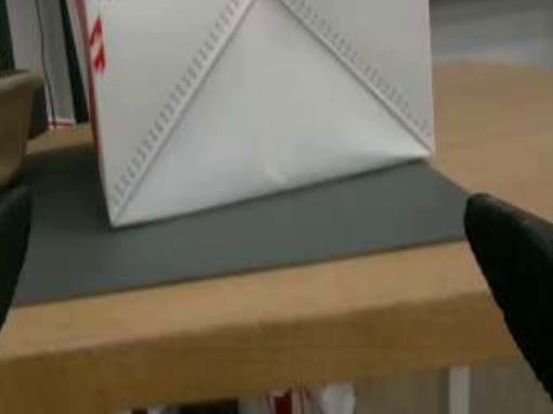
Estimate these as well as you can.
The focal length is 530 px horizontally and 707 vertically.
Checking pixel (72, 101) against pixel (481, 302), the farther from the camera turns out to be pixel (72, 101).
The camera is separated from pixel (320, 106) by 314 mm.
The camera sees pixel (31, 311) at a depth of 208 mm.
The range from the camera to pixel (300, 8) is 304 mm.
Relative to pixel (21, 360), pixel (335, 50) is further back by 132 mm.
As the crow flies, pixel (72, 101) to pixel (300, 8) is 1235 mm.
